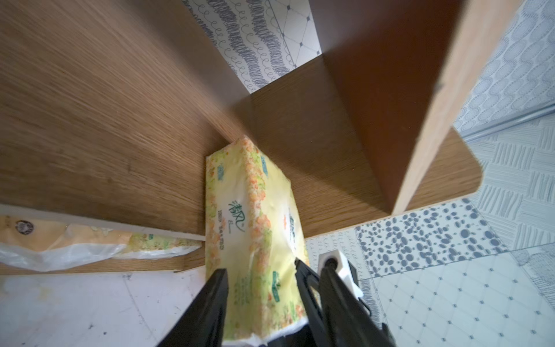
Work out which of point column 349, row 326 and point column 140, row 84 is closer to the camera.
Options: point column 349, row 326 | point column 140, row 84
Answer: point column 349, row 326
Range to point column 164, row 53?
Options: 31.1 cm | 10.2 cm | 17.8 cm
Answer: 17.8 cm
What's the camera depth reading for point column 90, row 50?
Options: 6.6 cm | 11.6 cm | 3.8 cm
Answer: 11.6 cm
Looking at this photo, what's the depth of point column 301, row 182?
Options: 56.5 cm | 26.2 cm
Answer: 26.2 cm
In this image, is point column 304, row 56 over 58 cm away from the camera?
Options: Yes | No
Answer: No
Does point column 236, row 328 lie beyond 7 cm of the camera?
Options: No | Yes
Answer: Yes
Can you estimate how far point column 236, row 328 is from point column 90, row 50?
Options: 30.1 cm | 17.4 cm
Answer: 17.4 cm
